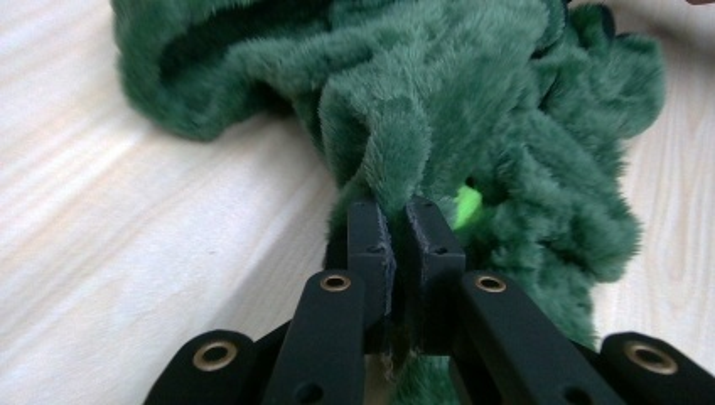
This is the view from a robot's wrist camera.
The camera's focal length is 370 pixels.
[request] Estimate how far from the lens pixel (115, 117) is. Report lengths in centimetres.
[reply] It's 14.2 cm away.
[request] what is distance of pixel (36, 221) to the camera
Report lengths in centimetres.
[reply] Pixel (36, 221) sits about 12.0 cm away.
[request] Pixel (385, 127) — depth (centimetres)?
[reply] Its depth is about 8.8 cm.
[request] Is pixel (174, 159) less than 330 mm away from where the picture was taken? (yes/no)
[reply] yes
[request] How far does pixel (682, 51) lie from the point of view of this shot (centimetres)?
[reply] Roughly 24.3 cm from the viewpoint.
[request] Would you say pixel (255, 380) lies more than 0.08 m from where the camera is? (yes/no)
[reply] no
